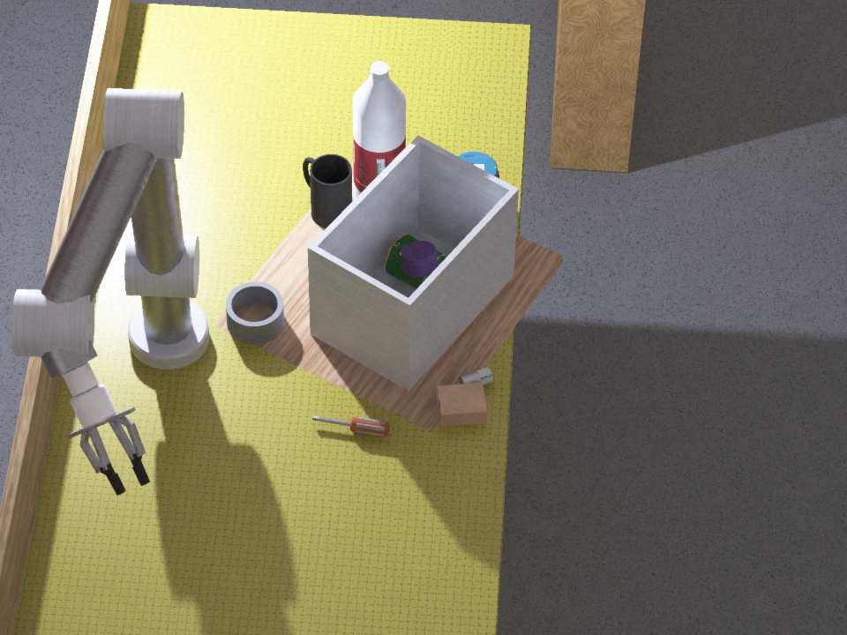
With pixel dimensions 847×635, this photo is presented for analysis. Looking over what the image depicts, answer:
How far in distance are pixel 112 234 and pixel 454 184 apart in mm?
719

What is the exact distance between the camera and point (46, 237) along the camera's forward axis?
587.7cm

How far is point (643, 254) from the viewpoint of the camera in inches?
231.09

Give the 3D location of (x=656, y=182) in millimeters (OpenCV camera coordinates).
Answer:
(500, -290, 5998)

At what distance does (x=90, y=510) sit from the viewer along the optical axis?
4.380m

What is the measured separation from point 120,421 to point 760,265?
6.881 feet

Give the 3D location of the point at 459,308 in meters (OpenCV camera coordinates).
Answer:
(0.058, -0.015, 4.549)

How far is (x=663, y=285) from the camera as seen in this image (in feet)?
19.086

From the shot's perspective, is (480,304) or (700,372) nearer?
(480,304)

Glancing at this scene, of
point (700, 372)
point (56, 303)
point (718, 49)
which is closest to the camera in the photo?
point (56, 303)

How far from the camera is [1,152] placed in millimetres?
6027

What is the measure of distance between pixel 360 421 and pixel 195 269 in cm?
35.7

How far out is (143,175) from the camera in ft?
13.473

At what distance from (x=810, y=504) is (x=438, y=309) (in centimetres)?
129.7

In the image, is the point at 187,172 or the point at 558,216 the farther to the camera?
the point at 558,216

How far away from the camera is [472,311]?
181.40 inches

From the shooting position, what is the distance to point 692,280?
5828 mm
